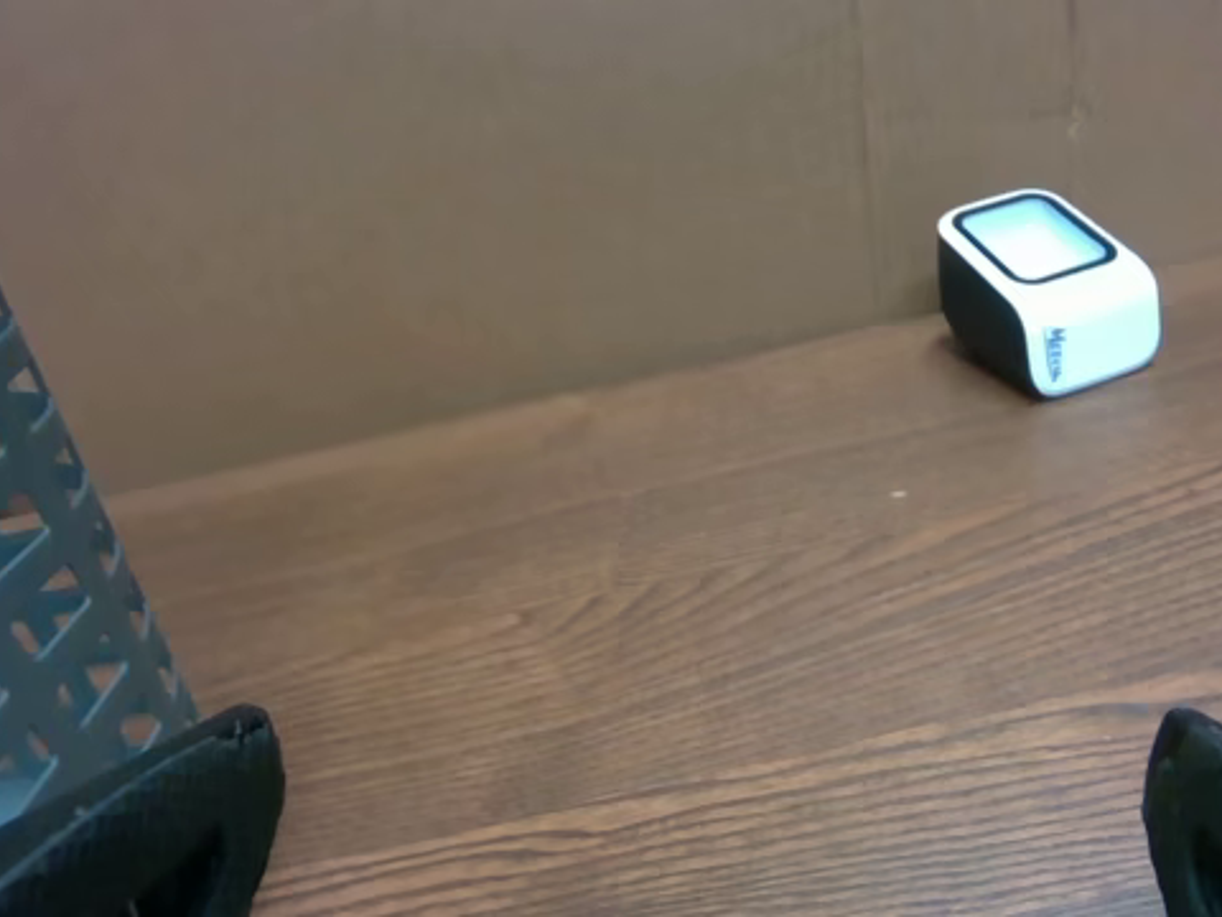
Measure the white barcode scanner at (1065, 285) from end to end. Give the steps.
True size: about 11.6 cm
Edge pixels: (948, 318), (1144, 264)
Apparent size = sqrt((1144 - 948)^2 + (318 - 264)^2) = 203 px
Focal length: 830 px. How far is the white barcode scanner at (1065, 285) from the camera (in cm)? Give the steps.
Distance = focal length * true size / apparent size = 830 * 11.6 / 203 = 47.4 cm
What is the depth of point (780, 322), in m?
0.63
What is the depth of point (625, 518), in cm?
45.9
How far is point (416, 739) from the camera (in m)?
0.34
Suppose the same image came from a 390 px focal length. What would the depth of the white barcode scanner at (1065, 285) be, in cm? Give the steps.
Distance = focal length * true size / apparent size = 390 * 11.6 / 203 = 22.3 cm
